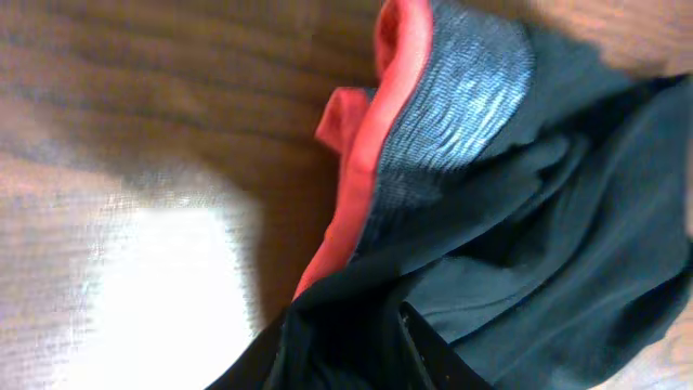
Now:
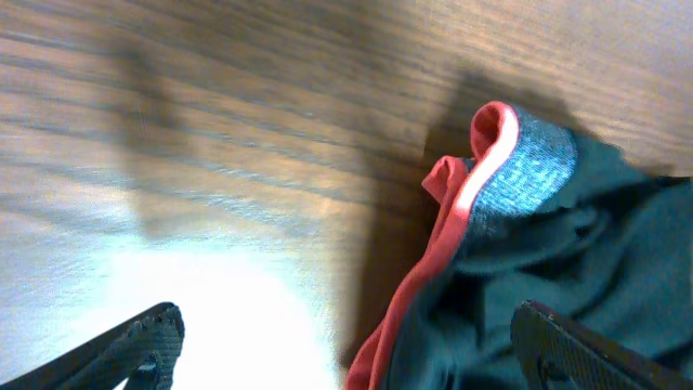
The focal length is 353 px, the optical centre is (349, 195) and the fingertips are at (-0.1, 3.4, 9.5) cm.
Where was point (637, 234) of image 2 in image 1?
[624, 159]
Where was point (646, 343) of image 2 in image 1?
[632, 289]
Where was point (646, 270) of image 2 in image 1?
[636, 203]
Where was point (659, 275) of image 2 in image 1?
[650, 209]
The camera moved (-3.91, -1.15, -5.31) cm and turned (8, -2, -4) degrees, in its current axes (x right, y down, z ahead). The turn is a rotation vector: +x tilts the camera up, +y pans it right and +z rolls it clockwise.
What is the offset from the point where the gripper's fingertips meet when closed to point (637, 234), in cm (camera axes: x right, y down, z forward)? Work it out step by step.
Match in image 1: (624, 159)
Lens distortion: small, but the parallax is too slight for a reliable depth
Depth ≈ 21.5 cm
Right of the camera ≈ 17.8 cm
Down from the camera ≈ 2.4 cm
Offset = (right, down, depth) - fingertips = (17.8, 2.4, 21.5) - (-0.1, 3.4, 9.5) = (17.9, -1.0, 12.0) cm
Between the fingers? no
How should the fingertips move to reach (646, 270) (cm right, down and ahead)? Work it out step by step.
Match in image 1: (636, 203)
Lens distortion: small, but the parallax is too slight for a reliable depth
Depth ≈ 21.7 cm
Right of the camera ≈ 18.5 cm
Down from the camera ≈ 4.7 cm
Offset = (right, down, depth) - fingertips = (18.5, 4.7, 21.7) - (-0.1, 3.4, 9.5) = (18.6, 1.3, 12.2) cm
Between the fingers? no
